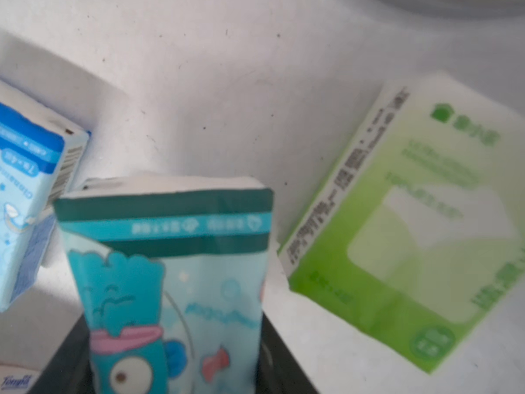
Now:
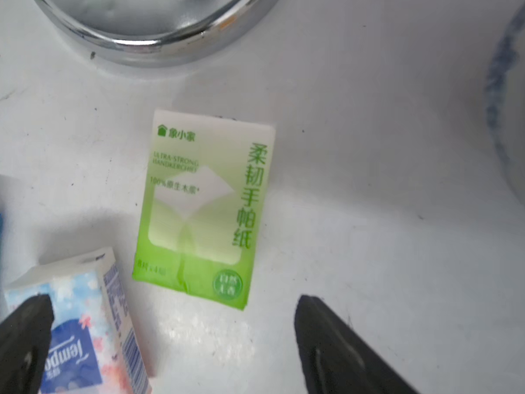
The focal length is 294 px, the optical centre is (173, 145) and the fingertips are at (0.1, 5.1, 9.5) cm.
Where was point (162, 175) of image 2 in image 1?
[411, 177]
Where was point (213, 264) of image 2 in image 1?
[428, 314]
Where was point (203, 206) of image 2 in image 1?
[457, 240]
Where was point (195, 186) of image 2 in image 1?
[459, 209]
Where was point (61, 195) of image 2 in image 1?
[183, 136]
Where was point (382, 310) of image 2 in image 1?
out of view
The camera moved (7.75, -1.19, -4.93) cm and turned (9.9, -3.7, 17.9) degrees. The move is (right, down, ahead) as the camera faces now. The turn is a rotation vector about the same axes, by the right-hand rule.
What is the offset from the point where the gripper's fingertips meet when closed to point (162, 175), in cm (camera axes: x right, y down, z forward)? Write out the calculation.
In image 1: (411, 177)
Lens distortion: small
With the camera's turn undone = (411, 177) rotated by (-9.9, 3.7, -17.9) degrees = (454, 148)
Parallax in x = 454 − 162 = 292 px
Pixels from centre = 454 − 173 = 281 px
Depth = (focal length × move right − pixels from centre × move ahead) / parallax = (294 × 7.75 − 281 × (-4.93)) / 292 = (2278.5 − (-1385.33)) / 292 = 3663.83 / 292 = 12.5 cm
Right of the camera = (x − centre x) × depth / focal length = (162 − 173) × 12.5 / 294 = -0.5 cm
Down from the camera = (y − centre y) × depth / focal length = (175 − 145) × 12.5 / 294 = 1.3 cm
Offset = (right, down, depth) − fingertips = (-0.5, 1.3, 12.5) − (0.1, 5.1, 9.5) = (-0.6, -3.8, 3.0) cm
If I closed now, would that point be between the fingertips? no
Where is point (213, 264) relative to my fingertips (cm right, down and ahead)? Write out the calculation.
In image 1: (428, 314)
Lens distortion: small
With the camera's turn undone = (428, 314) rotated by (-9.9, 3.7, -17.9) degrees = (549, 293)
Parallax in x = 549 − 213 = 336 px
Pixels from centre = 549 − 173 = 376 px
Depth = (focal length × move right − pixels from centre × move ahead) / parallax = (294 × 7.75 − 376 × (-4.93)) / 336 = (2278.5 − (-1853.68)) / 336 = 4132.18 / 336 = 12.3 cm
Right of the camera ≈ 1.6 cm
Down from the camera ≈ 4.7 cm
Offset = (right, down, depth) − fingertips = (1.6, 4.7, 12.3) − (0.1, 5.1, 9.5) = (1.5, -0.4, 2.8) cm
If I closed now, would that point be between the fingertips? no
